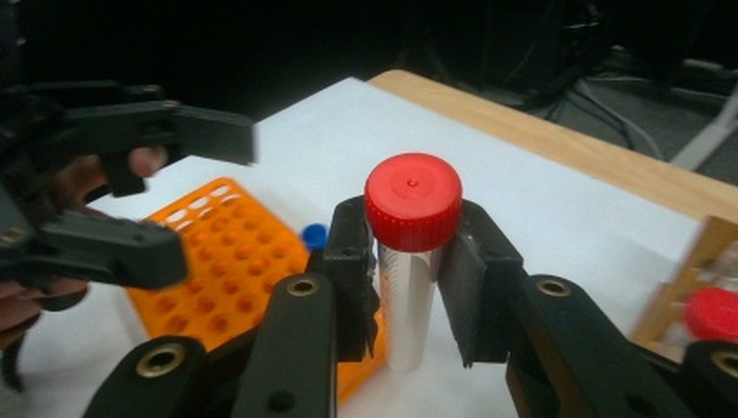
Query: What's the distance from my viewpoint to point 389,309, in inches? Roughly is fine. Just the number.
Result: 4
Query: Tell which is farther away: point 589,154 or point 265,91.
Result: point 265,91
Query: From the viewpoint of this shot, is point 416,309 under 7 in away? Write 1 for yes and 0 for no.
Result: 1
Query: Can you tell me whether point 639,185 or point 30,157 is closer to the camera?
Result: point 30,157
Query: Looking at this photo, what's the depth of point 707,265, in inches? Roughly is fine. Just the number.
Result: 8
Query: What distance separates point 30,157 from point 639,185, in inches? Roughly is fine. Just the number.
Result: 19
